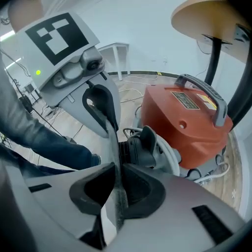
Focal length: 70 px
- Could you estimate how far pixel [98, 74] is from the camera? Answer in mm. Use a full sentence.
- Along the camera's viewing axis, pixel [98, 74] is 101 millimetres out.
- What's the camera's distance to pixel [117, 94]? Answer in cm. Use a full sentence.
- Measured from the camera, pixel [117, 94] is 13.4 centimetres away.
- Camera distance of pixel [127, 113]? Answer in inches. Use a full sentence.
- Relative to the camera, pixel [127, 113] sits at a depth of 30.0 inches.
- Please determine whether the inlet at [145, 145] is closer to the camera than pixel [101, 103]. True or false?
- true
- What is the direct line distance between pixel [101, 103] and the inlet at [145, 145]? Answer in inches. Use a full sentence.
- The Euclidean distance from pixel [101, 103] to the inlet at [145, 145] measures 4.5 inches.
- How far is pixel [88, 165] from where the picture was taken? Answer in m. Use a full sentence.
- The range from the camera to pixel [88, 165] is 0.359 metres.
